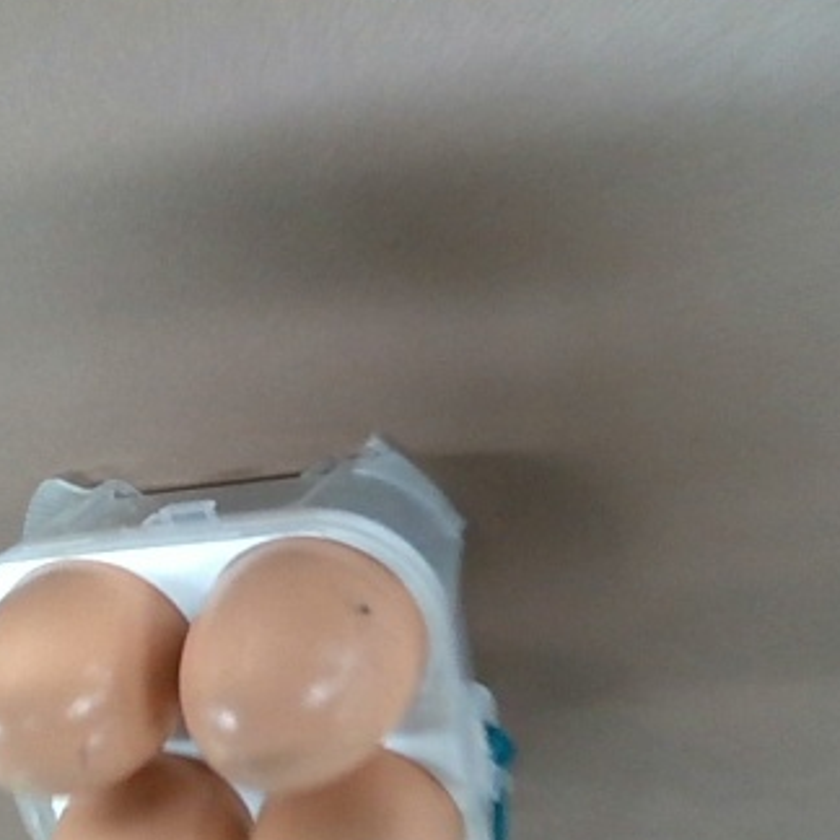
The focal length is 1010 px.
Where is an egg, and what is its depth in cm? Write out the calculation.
Pixel: (68, 685)
Edges: (60, 791), (79, 564)
Size in pixels = √((79 − 60)² + (791 − 564)²) = 228 px
Real size ≈ 3.8 cm
Distance from the camera = focal length × real size ÷ size in pixels = 1010 × 3.8 ÷ 228 = 16.8 cm
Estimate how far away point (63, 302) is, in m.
0.209
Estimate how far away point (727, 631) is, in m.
0.208
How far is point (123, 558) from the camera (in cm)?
17.3
